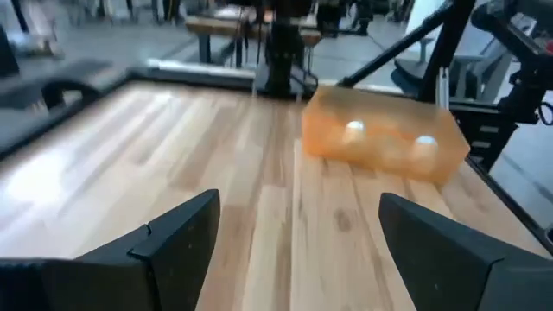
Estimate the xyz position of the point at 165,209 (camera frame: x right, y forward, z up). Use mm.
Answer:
(-139, 343, -63)

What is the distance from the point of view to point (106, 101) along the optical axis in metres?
0.582

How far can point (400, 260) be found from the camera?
0.091 metres

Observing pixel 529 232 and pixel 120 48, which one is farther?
pixel 120 48

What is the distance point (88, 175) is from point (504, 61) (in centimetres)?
236.2

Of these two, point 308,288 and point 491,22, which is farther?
point 491,22

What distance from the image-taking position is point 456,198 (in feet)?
1.354

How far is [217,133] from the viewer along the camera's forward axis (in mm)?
512

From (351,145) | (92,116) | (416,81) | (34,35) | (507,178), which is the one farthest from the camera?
(34,35)

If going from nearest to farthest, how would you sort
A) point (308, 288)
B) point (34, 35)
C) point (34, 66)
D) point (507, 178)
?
point (308, 288), point (507, 178), point (34, 66), point (34, 35)

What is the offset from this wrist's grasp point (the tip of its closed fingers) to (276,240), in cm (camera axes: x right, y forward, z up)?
(-1.2, 20.9, -7.5)

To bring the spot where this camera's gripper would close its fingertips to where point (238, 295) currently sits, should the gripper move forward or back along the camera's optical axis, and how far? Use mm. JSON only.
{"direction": "forward", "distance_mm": 151}

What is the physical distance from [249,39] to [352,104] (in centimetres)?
124.9

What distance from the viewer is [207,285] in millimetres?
266

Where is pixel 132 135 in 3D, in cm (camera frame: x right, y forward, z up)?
(-25.1, 48.0, 3.9)

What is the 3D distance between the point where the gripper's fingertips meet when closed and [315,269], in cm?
20.8

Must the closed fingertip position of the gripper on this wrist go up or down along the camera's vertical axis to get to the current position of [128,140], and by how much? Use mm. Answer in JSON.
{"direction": "up", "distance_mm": 48}

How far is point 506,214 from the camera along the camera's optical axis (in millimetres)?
390

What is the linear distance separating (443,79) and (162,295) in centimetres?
71.7

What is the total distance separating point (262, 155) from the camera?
18.26 inches

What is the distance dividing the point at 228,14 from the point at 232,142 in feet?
5.153

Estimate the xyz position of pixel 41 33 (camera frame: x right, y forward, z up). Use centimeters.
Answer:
(-312.7, 364.8, 164.3)

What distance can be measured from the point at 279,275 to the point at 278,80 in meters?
0.490

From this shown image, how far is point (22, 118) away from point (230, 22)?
1833 millimetres

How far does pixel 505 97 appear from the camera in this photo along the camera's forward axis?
701mm

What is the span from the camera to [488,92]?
194.7 centimetres
